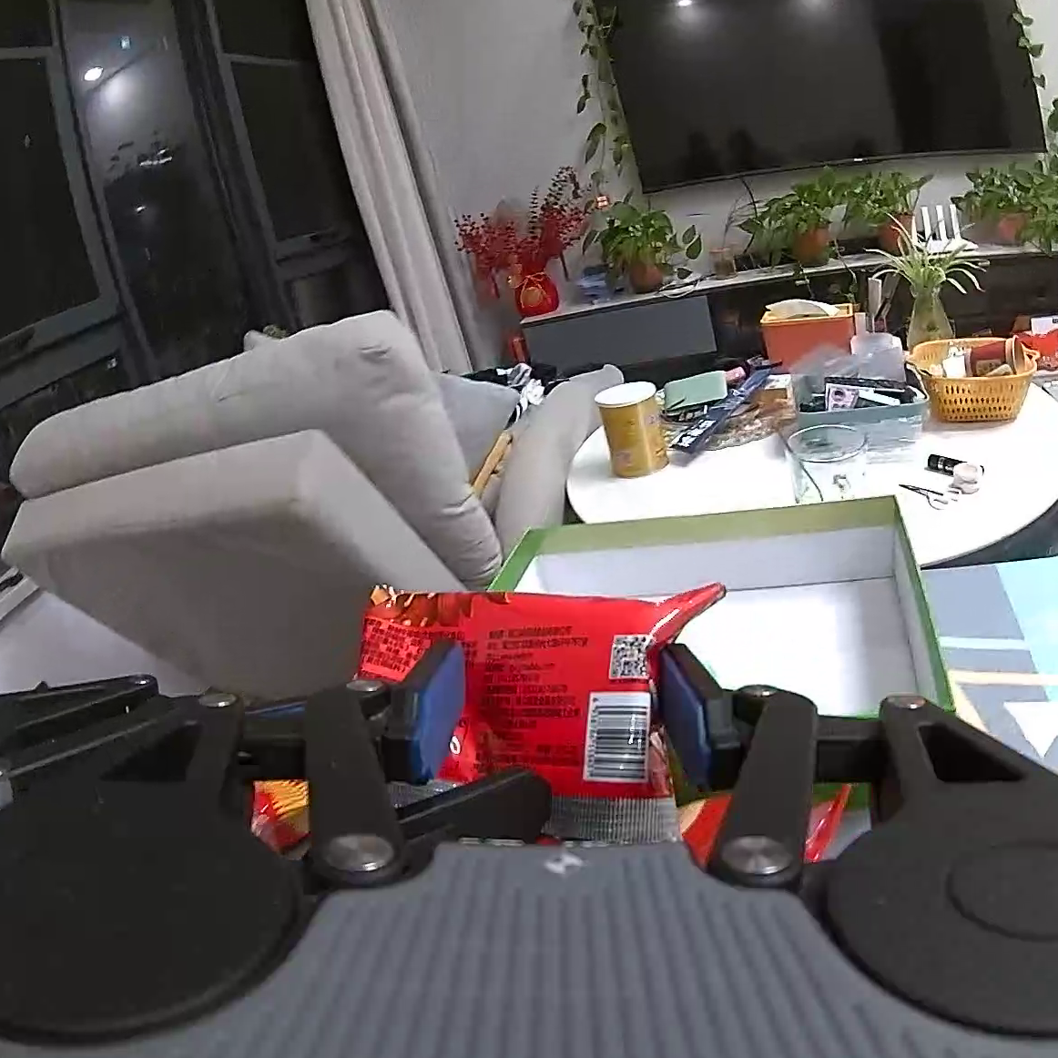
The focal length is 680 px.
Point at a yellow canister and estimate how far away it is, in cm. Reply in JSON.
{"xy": [634, 428], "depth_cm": 92.7}
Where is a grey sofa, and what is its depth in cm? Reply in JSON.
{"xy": [233, 473], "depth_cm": 53.2}
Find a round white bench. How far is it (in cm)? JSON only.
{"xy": [1007, 483], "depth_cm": 67.6}
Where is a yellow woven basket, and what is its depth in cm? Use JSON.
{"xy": [975, 382], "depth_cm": 78.0}
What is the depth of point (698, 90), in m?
2.064
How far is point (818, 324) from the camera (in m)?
1.135
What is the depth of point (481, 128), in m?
2.286
